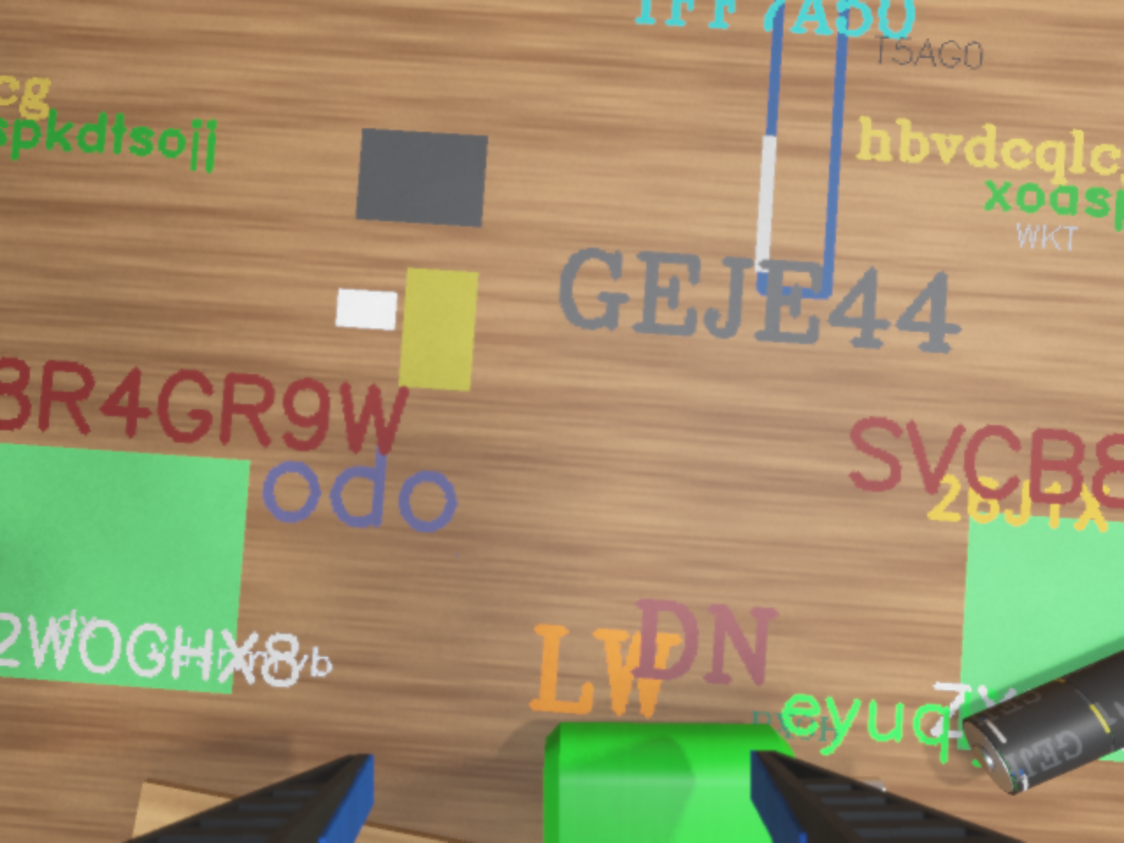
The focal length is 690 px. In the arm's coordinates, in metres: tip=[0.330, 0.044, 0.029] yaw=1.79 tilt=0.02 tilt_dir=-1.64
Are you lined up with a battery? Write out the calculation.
Battery: at (1051, 726)
Spot straight below the gripper: (564, 695)
Offset right in the image ≈ 0.089 m
Offset up in the image ≈ 0.000 m
Image right, in the arm's axes = (cos(yaw), sin(yaw)) = (cos(1.79), sin(1.79)) = (-0.217, 0.976)
Image up, in the arm's axes = (-sin(yaw), cos(yaw)) = (-0.976, -0.217)
Move = offset right * image right + offset up * image up = 0.089 * (-0.217, 0.976) + 0.000 * (-0.976, -0.217) = (-0.019, 0.087) m
New position = tip + move = (0.330, 0.044) + (-0.019, 0.087) = (0.311, 0.131) m
Length of the move = sqrt((-0.019)^2 + 0.087^2) = 0.089 m
Lined up (within 0.02 m)? 0.089 >= 0.02, so no
